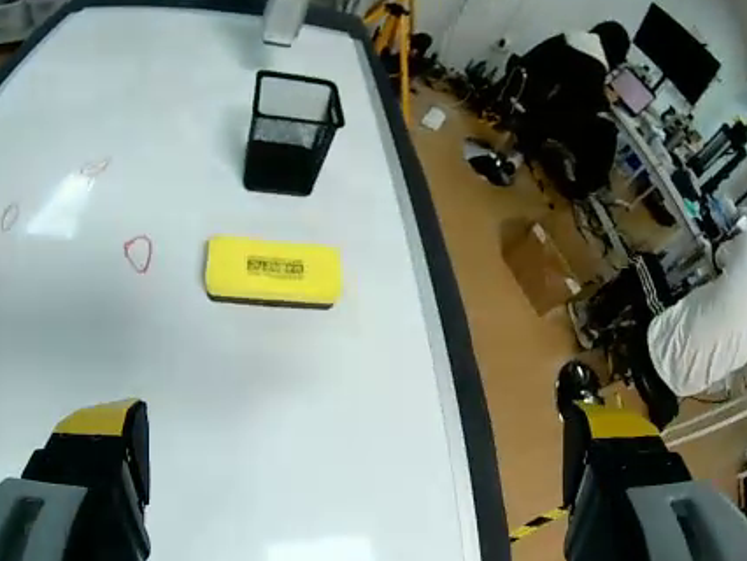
[request] Swinging the camera right or left would put the yellow eraser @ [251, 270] farther from the centre of view. Which is it?
[reply] Right.
[request] Mirror this picture across its vertical midline: is the yellow eraser now right or left of centre?
[reply] Right.
